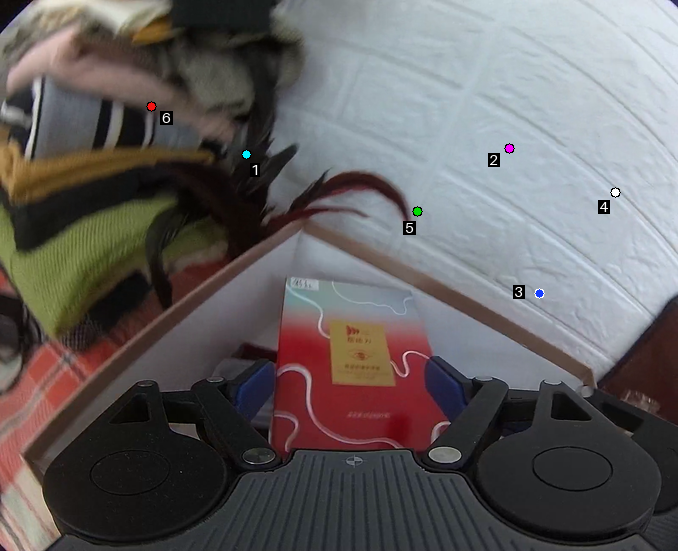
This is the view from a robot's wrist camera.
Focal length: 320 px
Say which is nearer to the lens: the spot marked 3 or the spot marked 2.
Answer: spot marked 2
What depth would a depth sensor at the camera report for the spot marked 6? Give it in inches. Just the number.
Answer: 6.9
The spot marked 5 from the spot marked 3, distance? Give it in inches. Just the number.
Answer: 6.1
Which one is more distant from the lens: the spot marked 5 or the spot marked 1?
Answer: spot marked 5
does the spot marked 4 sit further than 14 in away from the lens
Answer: no
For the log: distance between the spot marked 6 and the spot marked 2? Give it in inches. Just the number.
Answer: 11.7
